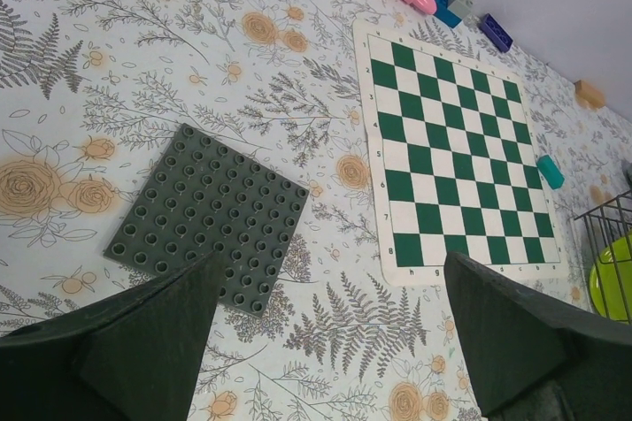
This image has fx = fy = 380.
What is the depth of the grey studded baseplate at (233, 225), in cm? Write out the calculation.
Real size ≈ 12.5 cm
Endpoints: (142, 189), (287, 246)
Apparent size = √((287 − 142)² + (246 − 189)²) = 156 px
Distance = focal length × real size / apparent size = 380 × 12.5 / 156 = 30.4 cm
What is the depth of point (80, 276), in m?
0.27
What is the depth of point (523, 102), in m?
0.62
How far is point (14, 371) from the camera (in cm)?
5.4
